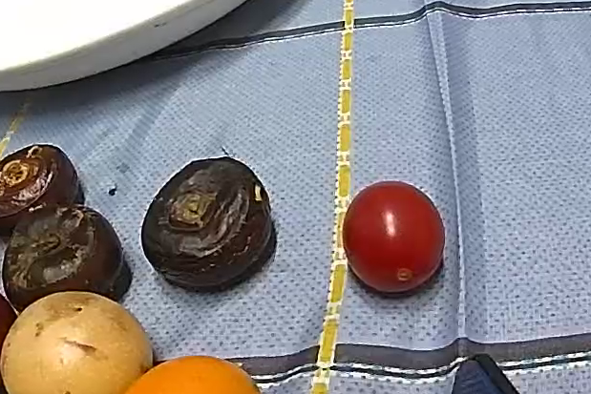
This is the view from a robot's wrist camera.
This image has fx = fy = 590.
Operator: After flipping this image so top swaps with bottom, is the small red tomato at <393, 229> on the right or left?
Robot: right
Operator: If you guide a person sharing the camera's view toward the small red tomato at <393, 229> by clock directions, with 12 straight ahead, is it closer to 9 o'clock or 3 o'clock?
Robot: 3 o'clock
